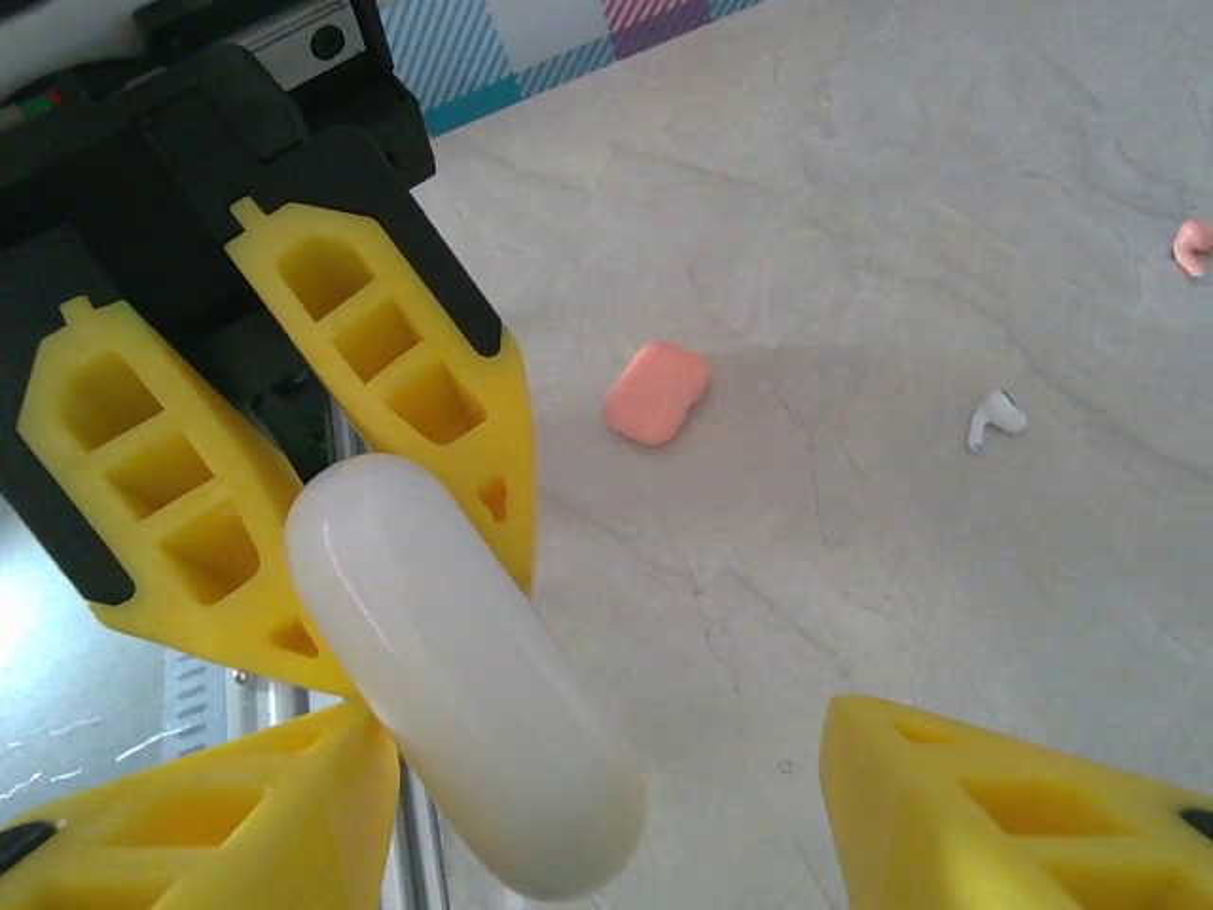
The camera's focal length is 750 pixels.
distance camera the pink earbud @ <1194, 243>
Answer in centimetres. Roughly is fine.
It's about 38 centimetres away.
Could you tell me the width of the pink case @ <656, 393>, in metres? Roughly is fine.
Somewhere near 0.04 metres.
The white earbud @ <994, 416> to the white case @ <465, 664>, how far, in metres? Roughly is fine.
~0.36 metres
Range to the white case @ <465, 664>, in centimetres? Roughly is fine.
Close to 8 centimetres.
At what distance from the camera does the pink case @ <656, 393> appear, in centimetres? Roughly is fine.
41 centimetres, roughly.
